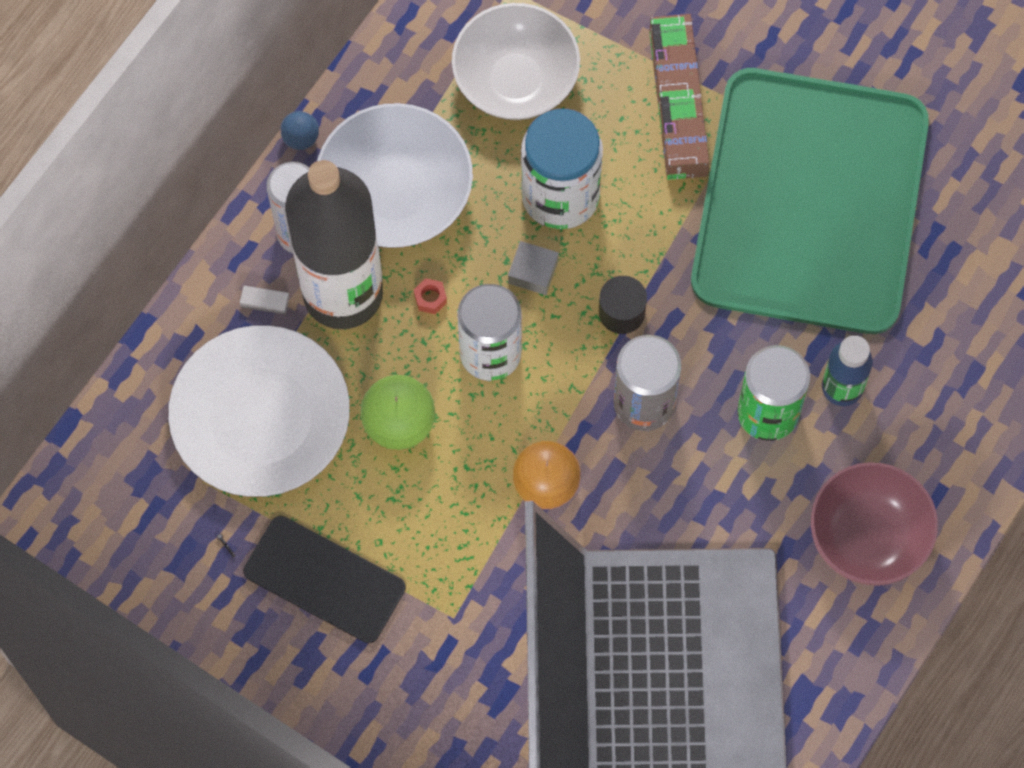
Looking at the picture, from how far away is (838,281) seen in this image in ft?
9.714

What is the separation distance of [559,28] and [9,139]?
1147 mm

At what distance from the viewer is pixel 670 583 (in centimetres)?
283.6

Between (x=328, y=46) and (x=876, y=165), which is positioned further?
(x=328, y=46)

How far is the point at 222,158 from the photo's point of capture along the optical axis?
3.212 m

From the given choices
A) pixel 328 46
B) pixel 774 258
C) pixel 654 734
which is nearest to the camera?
pixel 654 734

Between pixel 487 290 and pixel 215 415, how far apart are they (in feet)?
1.078

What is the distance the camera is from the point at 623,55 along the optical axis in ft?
10.029

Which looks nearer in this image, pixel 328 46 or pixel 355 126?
pixel 355 126

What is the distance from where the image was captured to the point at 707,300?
2.946 m

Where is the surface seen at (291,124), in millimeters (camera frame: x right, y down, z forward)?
(-241, -284, 2984)

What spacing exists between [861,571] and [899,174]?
0.460 metres

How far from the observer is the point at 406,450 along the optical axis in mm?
2900

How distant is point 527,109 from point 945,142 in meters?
0.464

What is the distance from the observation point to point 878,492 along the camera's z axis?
2.869m

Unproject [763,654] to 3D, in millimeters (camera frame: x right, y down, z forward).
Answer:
(259, 279, 2811)

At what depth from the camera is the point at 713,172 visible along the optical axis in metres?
2.997
